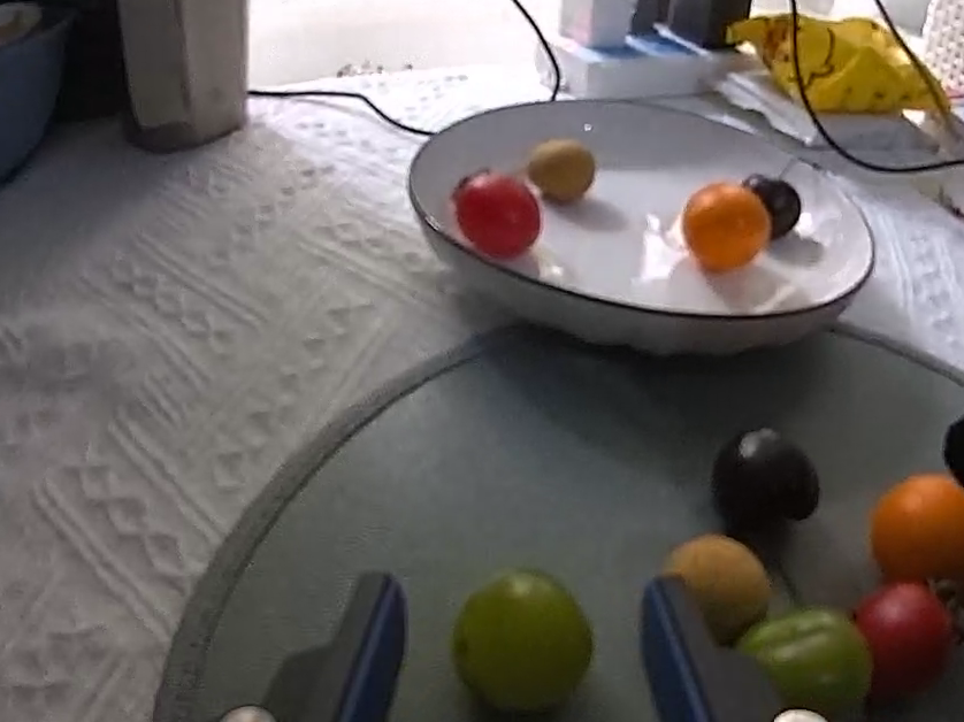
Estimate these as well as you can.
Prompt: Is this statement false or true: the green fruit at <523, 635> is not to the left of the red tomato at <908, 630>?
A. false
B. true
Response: A

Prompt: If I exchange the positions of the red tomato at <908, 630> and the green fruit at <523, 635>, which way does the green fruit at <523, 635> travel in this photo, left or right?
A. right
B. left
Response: A

